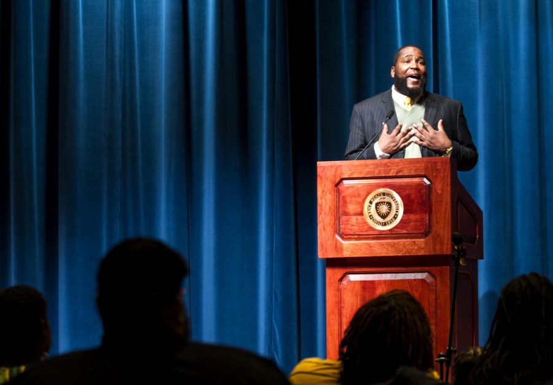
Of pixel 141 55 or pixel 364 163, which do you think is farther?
pixel 141 55

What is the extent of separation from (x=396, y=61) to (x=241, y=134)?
240cm

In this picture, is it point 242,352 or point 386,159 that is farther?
point 386,159

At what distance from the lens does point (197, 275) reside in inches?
443

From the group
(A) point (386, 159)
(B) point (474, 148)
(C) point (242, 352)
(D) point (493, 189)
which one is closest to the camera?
(C) point (242, 352)

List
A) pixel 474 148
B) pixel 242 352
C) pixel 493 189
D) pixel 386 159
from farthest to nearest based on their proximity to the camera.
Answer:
pixel 493 189 → pixel 474 148 → pixel 386 159 → pixel 242 352

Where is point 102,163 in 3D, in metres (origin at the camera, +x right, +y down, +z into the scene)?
(-1.32, -0.22, 11.67)

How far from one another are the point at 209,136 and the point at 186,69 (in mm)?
645

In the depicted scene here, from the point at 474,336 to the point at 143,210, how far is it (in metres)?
4.44

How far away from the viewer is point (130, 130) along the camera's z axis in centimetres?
1166

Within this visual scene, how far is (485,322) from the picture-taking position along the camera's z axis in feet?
34.4

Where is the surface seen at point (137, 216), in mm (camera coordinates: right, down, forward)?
(-1043, 177, 11547)

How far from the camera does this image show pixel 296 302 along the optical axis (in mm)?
10852

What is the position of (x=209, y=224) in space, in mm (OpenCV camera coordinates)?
(-492, 231, 11266)

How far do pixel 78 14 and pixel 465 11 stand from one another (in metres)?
3.00

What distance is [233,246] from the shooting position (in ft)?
36.9

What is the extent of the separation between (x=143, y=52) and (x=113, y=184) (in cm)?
105

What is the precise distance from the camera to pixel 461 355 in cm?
396

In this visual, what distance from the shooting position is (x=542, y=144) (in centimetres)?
1064

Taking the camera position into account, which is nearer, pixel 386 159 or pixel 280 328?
pixel 386 159

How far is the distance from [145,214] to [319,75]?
5.51 ft

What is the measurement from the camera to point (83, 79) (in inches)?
464

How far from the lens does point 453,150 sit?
772 cm
